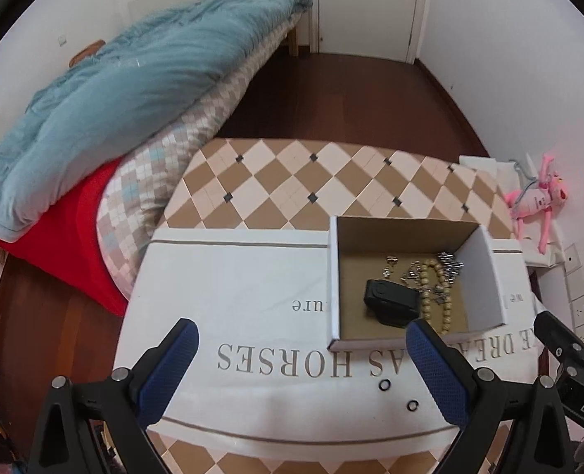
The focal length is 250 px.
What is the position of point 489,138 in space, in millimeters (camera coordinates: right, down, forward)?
(980, -508, 911)

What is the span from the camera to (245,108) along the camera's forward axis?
1.302 meters

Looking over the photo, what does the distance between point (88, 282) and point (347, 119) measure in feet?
4.238

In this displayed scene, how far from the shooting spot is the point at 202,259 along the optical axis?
310 mm

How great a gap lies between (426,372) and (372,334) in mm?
178

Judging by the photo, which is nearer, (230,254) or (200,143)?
(230,254)

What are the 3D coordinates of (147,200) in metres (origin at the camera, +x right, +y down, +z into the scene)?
(-0.244, -0.063, 0.374)

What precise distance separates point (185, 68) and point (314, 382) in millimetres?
577

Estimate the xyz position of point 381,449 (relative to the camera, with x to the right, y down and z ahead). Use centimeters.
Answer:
(9.1, 22.0, 18.1)

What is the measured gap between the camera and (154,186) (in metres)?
0.389

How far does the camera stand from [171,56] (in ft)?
1.262

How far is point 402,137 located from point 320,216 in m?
1.066

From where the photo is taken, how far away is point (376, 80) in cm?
147.7

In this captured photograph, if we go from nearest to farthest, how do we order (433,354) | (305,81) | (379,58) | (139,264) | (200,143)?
(433,354) → (139,264) → (200,143) → (305,81) → (379,58)

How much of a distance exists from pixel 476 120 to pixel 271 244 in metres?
1.397

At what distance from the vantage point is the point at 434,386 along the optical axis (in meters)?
0.073

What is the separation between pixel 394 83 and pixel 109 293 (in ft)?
6.391

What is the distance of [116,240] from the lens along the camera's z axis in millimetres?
328

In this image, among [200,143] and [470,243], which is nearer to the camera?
[470,243]

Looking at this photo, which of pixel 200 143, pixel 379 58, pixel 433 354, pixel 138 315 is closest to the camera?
pixel 433 354

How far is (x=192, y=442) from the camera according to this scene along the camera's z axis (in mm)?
192

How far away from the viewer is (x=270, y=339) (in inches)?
10.06

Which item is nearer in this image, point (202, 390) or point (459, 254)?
point (202, 390)
